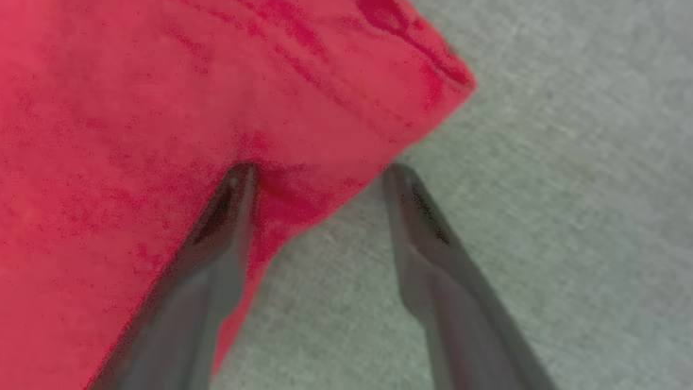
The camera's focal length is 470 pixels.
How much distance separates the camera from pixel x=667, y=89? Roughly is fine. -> 10 cm
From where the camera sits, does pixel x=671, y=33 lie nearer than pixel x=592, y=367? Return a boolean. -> True
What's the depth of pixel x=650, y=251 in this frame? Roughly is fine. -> 12 cm
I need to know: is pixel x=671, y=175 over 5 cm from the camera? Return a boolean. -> True
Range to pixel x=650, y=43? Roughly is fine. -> 10 cm
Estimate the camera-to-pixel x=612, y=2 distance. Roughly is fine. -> 9 cm
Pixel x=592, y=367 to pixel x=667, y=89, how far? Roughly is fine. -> 7 cm
